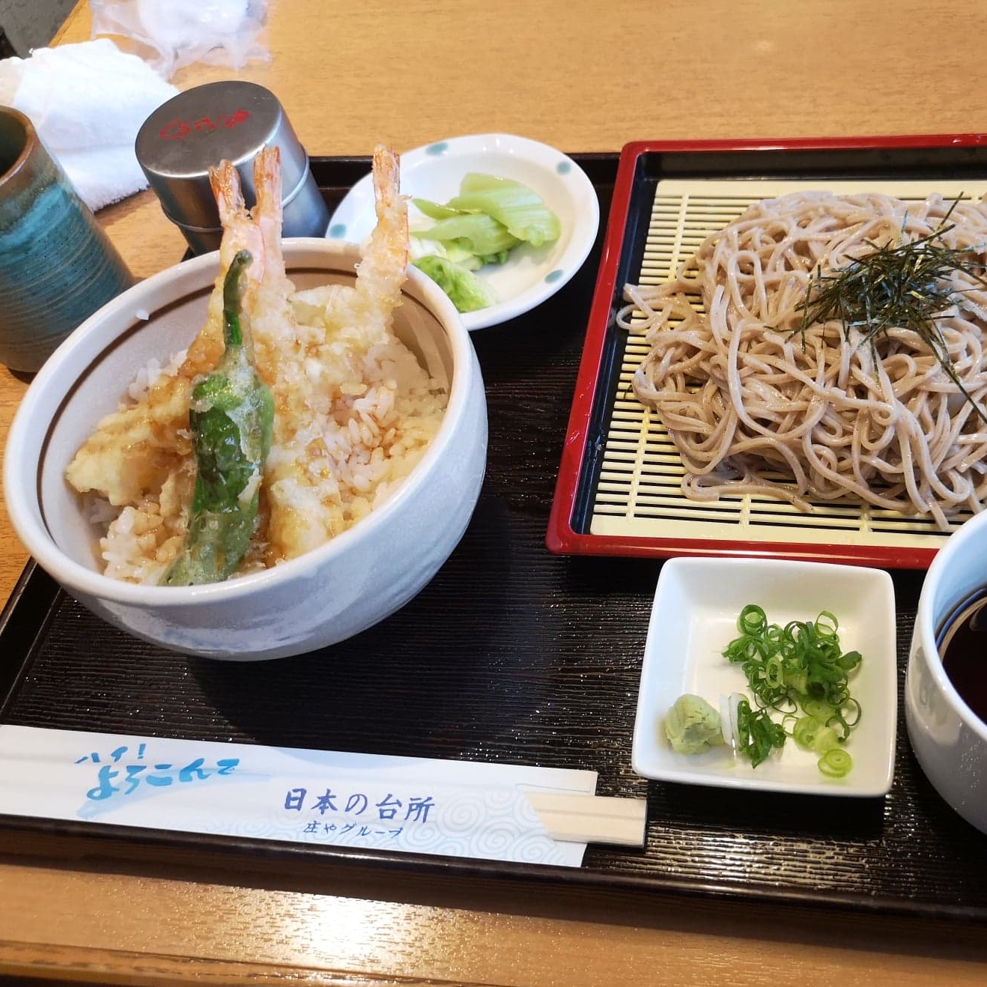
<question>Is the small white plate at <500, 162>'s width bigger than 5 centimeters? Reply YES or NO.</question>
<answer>YES</answer>
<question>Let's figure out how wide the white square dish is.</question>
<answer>8 centimeters</answer>
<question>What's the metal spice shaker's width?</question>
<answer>8 centimeters</answer>
